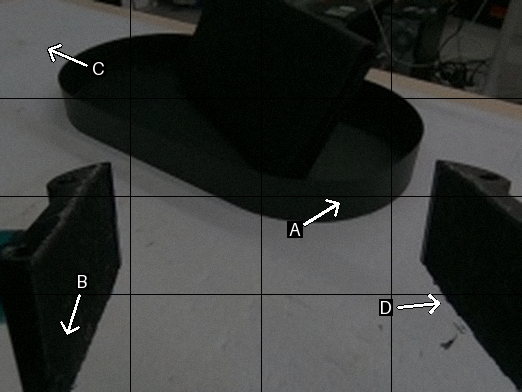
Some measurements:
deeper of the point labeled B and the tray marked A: The tray marked A.
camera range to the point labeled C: 513 mm.
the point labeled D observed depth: 239 mm.
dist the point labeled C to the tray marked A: 392 mm.
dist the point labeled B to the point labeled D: 200 mm.
